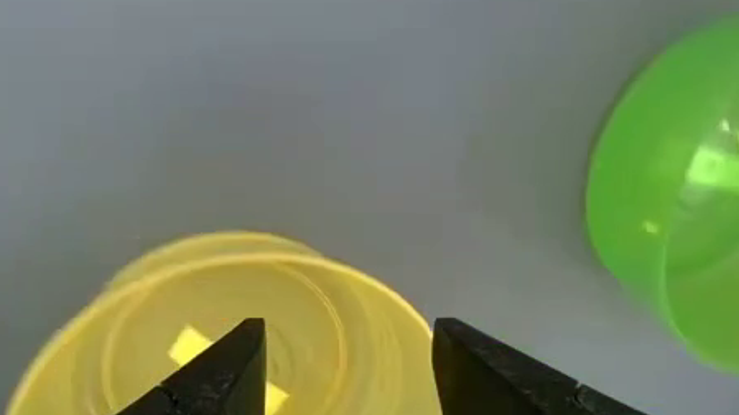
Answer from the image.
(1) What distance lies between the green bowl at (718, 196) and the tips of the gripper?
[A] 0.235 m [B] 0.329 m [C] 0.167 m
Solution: C
